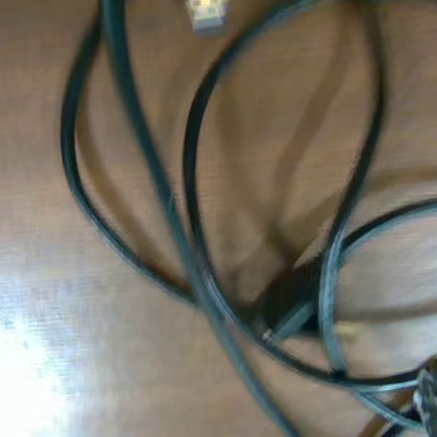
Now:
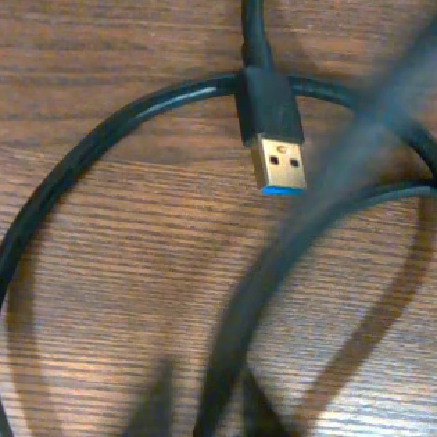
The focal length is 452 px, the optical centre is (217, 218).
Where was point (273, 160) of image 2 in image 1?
[197, 3]
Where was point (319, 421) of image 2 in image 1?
[290, 177]
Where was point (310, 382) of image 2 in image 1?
[277, 153]
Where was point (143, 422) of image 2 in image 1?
on the gripper
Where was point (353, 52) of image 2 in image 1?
out of view
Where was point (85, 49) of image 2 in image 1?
out of view
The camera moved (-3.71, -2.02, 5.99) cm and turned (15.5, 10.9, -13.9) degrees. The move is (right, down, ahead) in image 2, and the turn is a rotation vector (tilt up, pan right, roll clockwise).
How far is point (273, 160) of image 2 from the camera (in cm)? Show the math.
Same point in image 1: (197, 3)
Lens distortion: small
Without the rotation = (197, 3) rotated by (-15.5, -10.9, 13.9) degrees = (150, 127)
Shift in x = 150 - 273 = -123 px
Pixels from centre = 150 - 217 = -67 px
Depth = (focal length * move right - pixels from centre * move ahead) / shift = (452 * (-3.71) - (-67) * 5.99) / (-123) = (-1676.92 - (-401.33)) / (-123) = -1275.59 / (-123) = 10.4 cm
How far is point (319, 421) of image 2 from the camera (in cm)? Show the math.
Same point in image 1: (290, 177)
Lens distortion: small
Without the rotation = (290, 177) rotated by (-15.5, -10.9, 13.9) degrees = (197, 308)
Shift in x = 197 - 319 = -122 px
Pixels from centre = 197 - 217 = -20 px
Depth = (focal length * move right - pixels from centre * move ahead) / shift = (452 * (-3.71) - (-20) * 5.99) / (-122) = (-1676.92 - (-119.8)) / (-122) = -1557.12 / (-122) = 12.8 cm
